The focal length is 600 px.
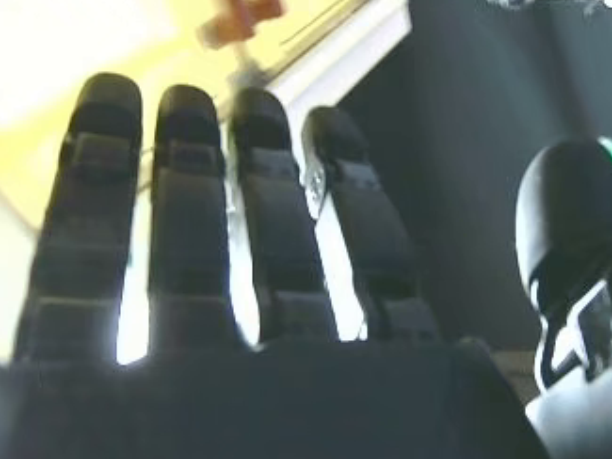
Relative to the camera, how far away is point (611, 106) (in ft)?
2.391

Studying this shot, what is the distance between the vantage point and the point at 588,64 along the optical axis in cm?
70.9

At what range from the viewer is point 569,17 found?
2.260 feet

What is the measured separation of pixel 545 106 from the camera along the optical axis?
761mm

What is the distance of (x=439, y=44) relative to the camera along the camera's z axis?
2.518 feet

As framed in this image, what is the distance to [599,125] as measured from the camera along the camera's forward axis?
74.8 cm

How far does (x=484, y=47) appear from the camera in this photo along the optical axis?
2.450 feet

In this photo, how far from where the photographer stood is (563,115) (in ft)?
2.490
